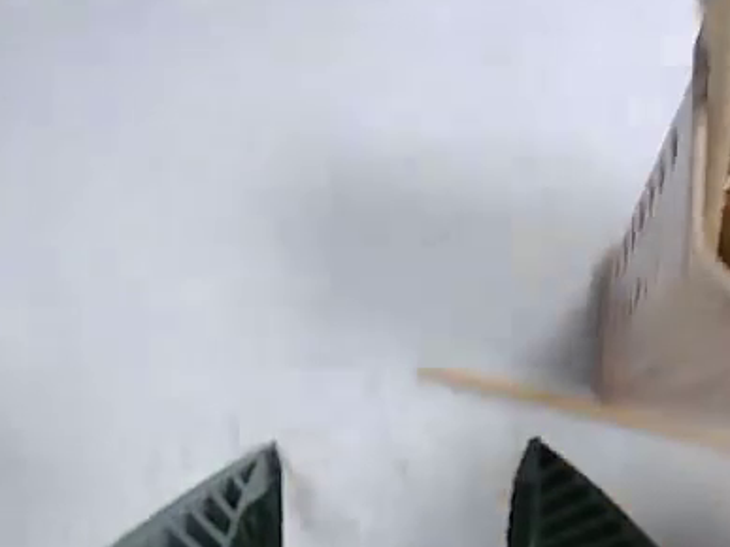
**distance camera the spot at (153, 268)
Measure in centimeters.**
36.3 cm

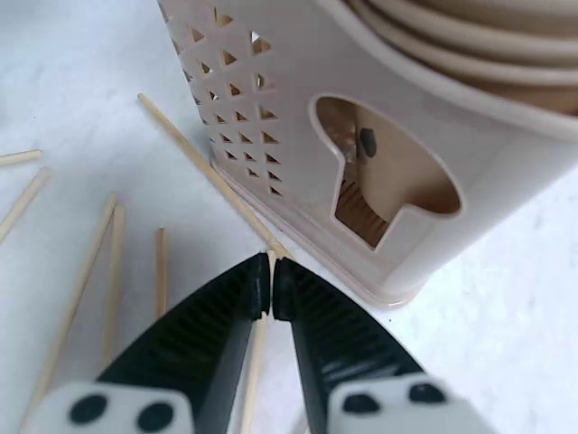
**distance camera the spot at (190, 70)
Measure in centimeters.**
16.3 cm

